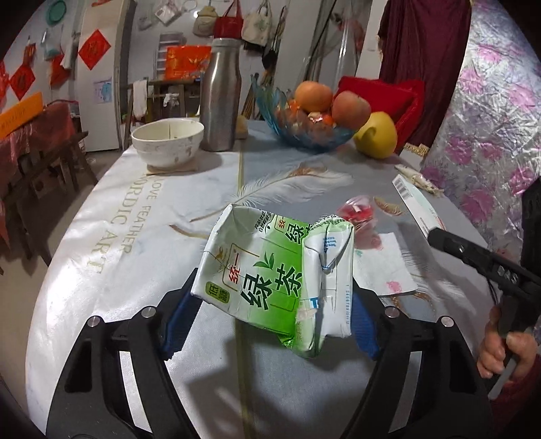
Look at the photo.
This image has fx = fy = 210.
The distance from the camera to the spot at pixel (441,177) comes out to 21.6 in.
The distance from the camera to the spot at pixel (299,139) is 16.3 in.
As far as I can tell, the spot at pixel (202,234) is 7.9 in from the camera.
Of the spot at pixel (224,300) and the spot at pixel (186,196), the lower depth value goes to the spot at pixel (224,300).
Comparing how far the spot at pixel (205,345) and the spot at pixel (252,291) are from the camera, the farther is the spot at pixel (205,345).
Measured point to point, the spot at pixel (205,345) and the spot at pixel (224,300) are 2.6 in apart.
